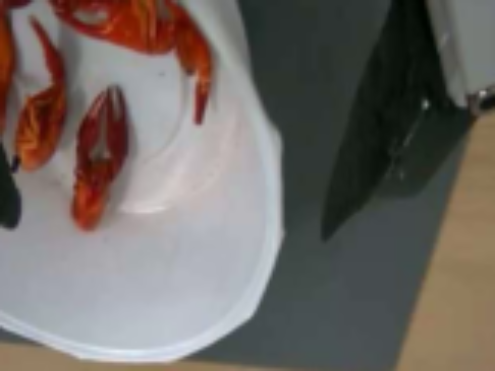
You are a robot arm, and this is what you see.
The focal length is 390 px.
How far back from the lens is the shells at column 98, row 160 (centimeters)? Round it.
28 cm
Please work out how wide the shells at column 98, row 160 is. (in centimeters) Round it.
3 cm
